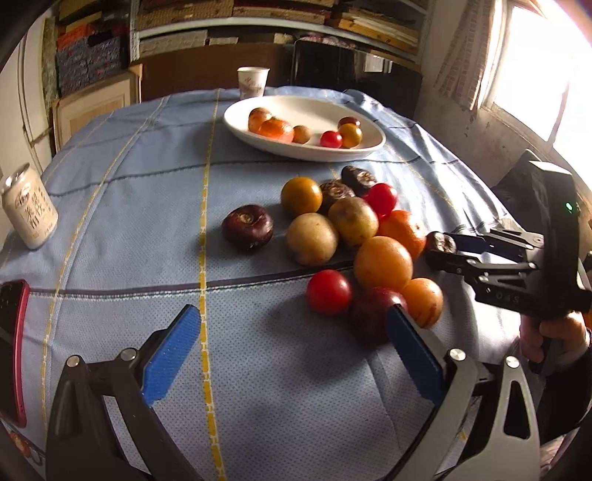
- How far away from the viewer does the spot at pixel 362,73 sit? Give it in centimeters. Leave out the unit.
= 106.6
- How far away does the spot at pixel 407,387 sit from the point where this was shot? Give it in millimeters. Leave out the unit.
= 116
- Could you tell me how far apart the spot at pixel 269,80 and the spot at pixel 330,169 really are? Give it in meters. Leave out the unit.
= 1.168
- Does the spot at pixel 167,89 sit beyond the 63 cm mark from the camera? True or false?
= true
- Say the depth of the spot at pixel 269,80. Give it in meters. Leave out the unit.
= 1.068
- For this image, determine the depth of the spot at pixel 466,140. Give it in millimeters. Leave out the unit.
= 1073
